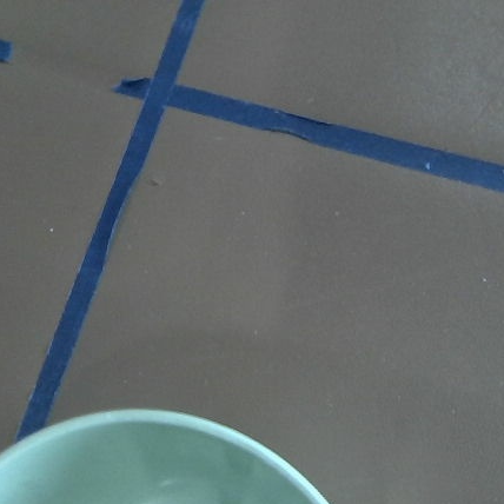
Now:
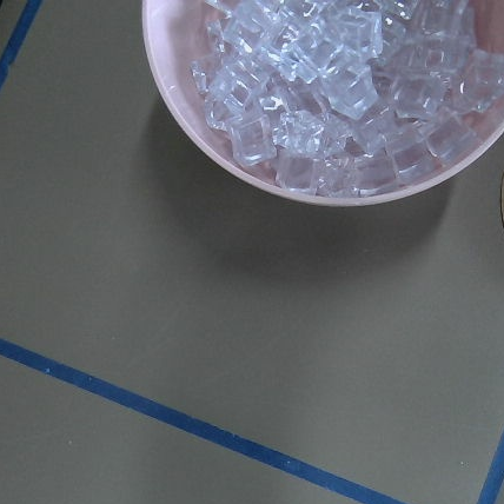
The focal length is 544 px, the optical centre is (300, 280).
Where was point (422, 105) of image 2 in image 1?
out of view
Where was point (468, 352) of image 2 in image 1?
out of view
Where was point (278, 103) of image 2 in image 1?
out of view
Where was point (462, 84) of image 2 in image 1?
out of view
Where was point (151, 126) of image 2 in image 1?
out of view
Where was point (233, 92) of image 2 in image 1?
out of view
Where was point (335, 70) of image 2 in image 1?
out of view
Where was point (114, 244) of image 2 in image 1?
out of view
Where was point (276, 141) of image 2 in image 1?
out of view
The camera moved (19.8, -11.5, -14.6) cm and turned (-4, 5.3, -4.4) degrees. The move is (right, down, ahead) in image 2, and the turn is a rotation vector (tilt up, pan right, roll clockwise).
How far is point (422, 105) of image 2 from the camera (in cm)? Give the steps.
Same point in image 1: out of view, so can't triangulate
Depth by eye ≈ 30.9 cm
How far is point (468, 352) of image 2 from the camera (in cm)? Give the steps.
Same point in image 1: out of view, so can't triangulate
Depth by eye ≈ 35.1 cm
